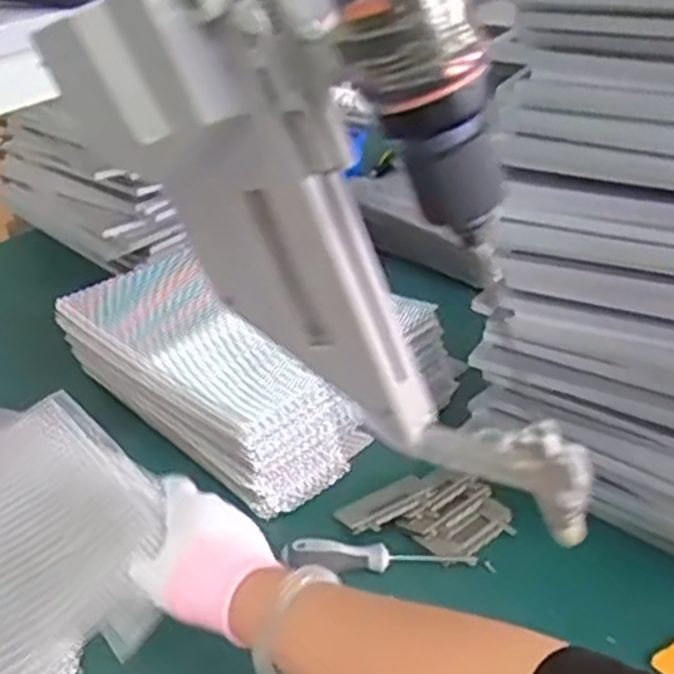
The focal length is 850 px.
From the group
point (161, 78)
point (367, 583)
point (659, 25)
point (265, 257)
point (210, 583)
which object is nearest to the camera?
point (161, 78)

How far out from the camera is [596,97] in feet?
1.763

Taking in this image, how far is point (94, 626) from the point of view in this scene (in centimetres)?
64.0

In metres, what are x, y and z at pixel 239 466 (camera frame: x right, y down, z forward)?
(-0.087, 0.115, 0.757)

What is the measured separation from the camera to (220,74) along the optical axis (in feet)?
0.855

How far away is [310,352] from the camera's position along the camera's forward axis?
32.4 centimetres

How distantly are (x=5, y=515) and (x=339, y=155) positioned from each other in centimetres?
57.9

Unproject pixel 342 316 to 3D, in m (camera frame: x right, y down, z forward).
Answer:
(0.002, -0.007, 0.303)

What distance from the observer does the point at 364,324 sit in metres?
0.301

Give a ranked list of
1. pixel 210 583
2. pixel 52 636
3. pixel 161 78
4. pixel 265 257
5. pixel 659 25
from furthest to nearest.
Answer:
1. pixel 52 636
2. pixel 210 583
3. pixel 659 25
4. pixel 265 257
5. pixel 161 78

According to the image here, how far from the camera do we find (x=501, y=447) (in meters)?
0.313

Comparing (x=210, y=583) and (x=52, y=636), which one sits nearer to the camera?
(x=210, y=583)

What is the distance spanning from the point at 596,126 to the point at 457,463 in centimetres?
30.7

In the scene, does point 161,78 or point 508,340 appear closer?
point 161,78

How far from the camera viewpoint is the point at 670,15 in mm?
488

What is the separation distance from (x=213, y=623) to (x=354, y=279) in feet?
1.056

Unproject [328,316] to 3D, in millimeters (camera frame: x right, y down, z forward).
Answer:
(-3, -7, 308)

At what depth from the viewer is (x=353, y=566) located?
0.707 meters

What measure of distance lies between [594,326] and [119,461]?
0.421m

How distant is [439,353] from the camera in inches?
35.09

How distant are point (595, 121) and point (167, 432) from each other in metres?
0.521

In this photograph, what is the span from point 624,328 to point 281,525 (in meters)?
0.352

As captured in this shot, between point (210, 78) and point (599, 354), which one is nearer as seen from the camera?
point (210, 78)
